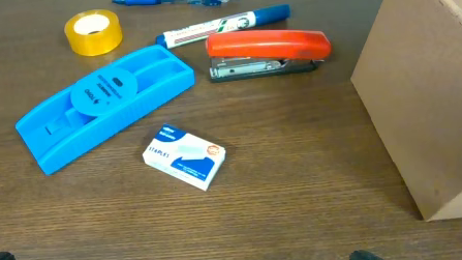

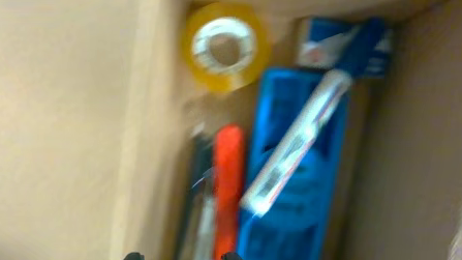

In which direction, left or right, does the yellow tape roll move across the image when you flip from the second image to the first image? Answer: left
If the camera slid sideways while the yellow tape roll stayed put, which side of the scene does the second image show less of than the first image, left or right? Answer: right
